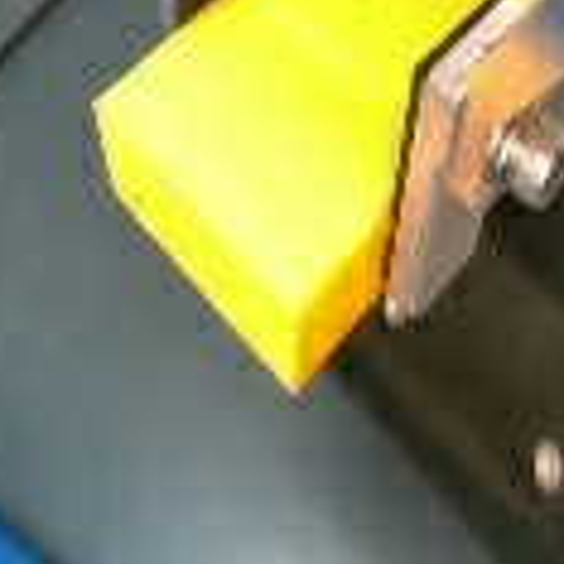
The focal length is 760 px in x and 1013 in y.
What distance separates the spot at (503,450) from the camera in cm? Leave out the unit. 29.4
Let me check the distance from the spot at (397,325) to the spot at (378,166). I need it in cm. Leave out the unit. 18.2
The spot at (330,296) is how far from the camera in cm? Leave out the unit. 13.2
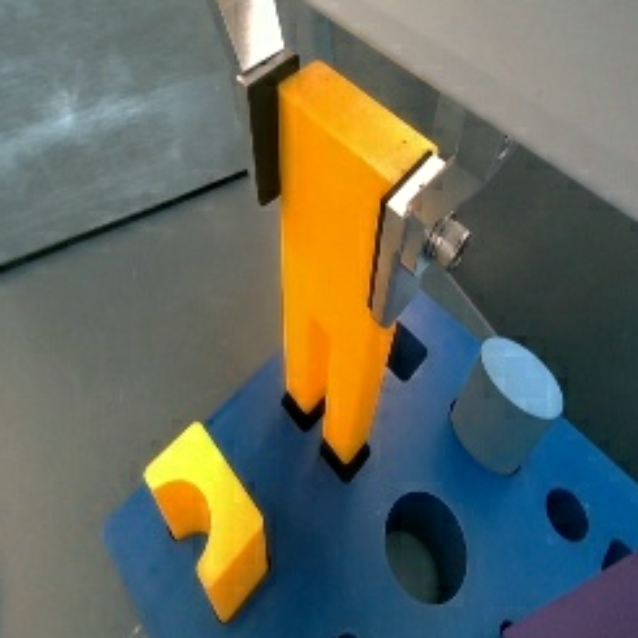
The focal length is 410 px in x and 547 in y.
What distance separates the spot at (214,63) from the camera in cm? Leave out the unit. 41.4
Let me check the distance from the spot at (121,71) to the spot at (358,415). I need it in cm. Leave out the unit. 34.8
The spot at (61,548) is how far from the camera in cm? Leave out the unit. 24.7
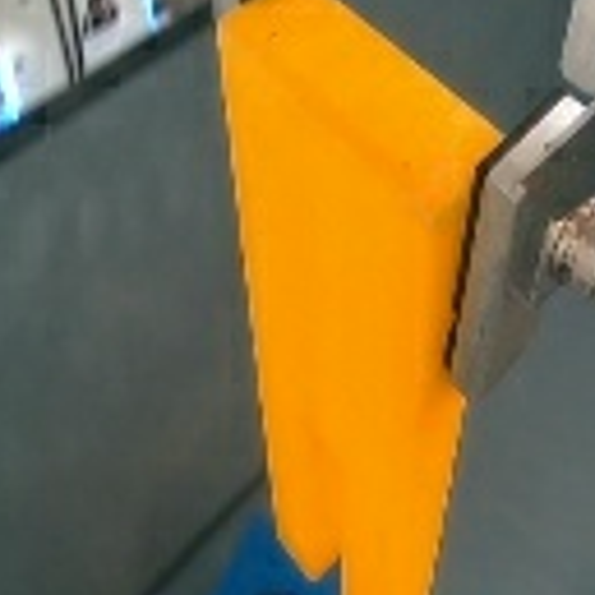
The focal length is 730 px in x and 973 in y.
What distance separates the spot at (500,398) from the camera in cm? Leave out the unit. 52.4
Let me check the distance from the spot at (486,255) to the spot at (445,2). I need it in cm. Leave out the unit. 52.5
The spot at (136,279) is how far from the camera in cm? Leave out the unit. 45.4
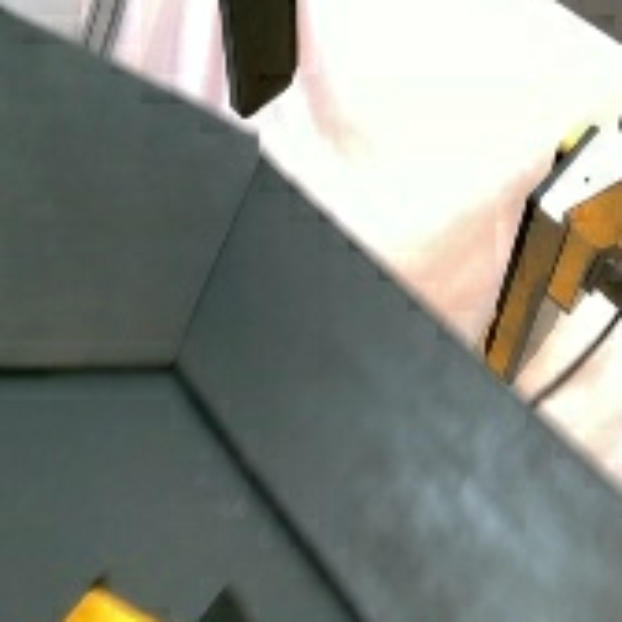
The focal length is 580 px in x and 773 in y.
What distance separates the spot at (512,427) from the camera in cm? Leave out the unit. 48.3
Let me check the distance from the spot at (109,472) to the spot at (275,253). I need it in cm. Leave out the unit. 24.7
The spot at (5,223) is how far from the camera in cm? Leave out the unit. 42.8
